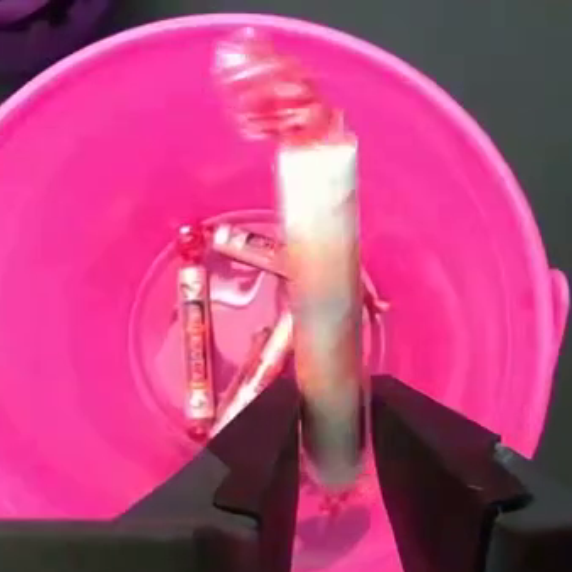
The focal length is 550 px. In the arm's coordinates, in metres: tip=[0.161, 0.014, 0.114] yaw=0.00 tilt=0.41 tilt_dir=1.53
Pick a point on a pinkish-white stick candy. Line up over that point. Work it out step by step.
Pinkish-white stick candy: at (317, 254)
Where the gripper would land: (328, 405)
Error right in the image: about -0.004 m
Error up in the image: about 0.027 m
Image right, in the arm's axes = (cos(yaw), sin(yaw)) = (cos(0.00), sin(0.00)) = (1.000, 0.000)
Image up, in the arm's axes = (-sin(yaw), cos(yaw)) = (0.000, 1.000)
Move = error right * image right + error up * image up = -0.004 * (1.000, 0.000) + 0.027 * (0.000, 1.000) = (-0.004, 0.027) m
New position = tip + move = (0.161, 0.014) + (-0.004, 0.027) = (0.157, 0.041) m
Length of the move = sqrt((-0.004)^2 + 0.027^2) = 0.027 m
Lined up before the move (within 0.02 m)? 0.027 >= 0.02, so no
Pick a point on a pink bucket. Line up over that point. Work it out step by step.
Pink bucket: at (39, 288)
Where the gripper would land: (328, 405)
Error right in the image: about -0.079 m
Error up in the image: about 0.028 m
Image right, in the arm's axes = (cos(yaw), sin(yaw)) = (cos(0.00), sin(0.00)) = (1.000, 0.000)
Image up, in the arm's axes = (-sin(yaw), cos(yaw)) = (0.000, 1.000)
Move = error right * image right + error up * image up = -0.079 * (1.000, 0.000) + 0.028 * (0.000, 1.000) = (-0.079, 0.028) m
New position = tip + move = (0.161, 0.014) + (-0.079, 0.028) = (0.082, 0.042) m
Length of the move = sqrt((-0.079)^2 + 0.028^2) = 0.084 m
Lined up before the move (within 0.02 m)? 0.084 >= 0.02, so no
